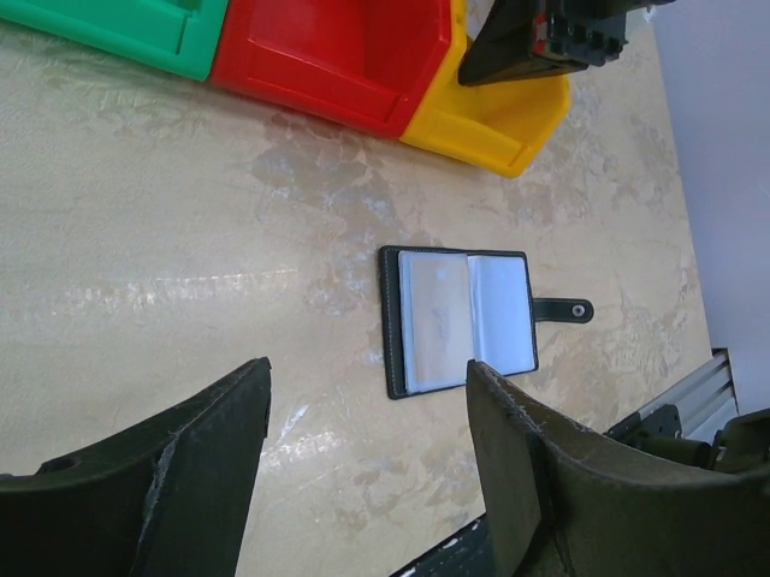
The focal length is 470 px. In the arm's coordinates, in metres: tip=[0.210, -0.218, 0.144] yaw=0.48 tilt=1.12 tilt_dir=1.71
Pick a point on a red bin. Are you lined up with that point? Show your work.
Red bin: pixel (367, 54)
Where the gripper would land if it went straight down: (232, 370)
Gap right in the picture ~ 0.073 m
Gap up in the picture ~ 0.216 m
Picture right, in the arm's axes = (cos(yaw), sin(yaw)) = (cos(0.48), sin(0.48)) = (0.887, 0.462)
Picture up, in the arm's axes = (-sin(yaw), cos(yaw)) = (-0.462, 0.887)
Move = gap right * picture right + gap up * picture up = 0.073 * (0.887, 0.462) + 0.216 * (-0.462, 0.887) = (-0.035, 0.225) m
Goal = tip + move = (0.210, -0.218) + (-0.035, 0.225) = (0.175, 0.007) m
Distance to move = sqrt((-0.035)**2 + 0.225**2) = 0.228 m
Lined up (within 0.02 m)? 0.228 >= 0.02, so no
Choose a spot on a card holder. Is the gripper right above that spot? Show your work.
Card holder: pixel (498, 335)
Where the gripper would land if it went straight down: (232, 370)
Gap right in the picture ~ 0.207 m
Gap up in the picture ~ 0.029 m
Picture right, in the arm's axes = (cos(yaw), sin(yaw)) = (cos(0.48), sin(0.48)) = (0.887, 0.462)
Picture up, in the arm's axes = (-sin(yaw), cos(yaw)) = (-0.462, 0.887)
Move = gap right * picture right + gap up * picture up = 0.207 * (0.887, 0.462) + 0.029 * (-0.462, 0.887) = (0.170, 0.121) m
Goal = tip + move = (0.210, -0.218) + (0.170, 0.121) = (0.380, -0.097) m
Distance to move = sqrt(0.170**2 + 0.121**2) = 0.209 m
Lined up (within 0.02 m)? 0.209 >= 0.02, so no
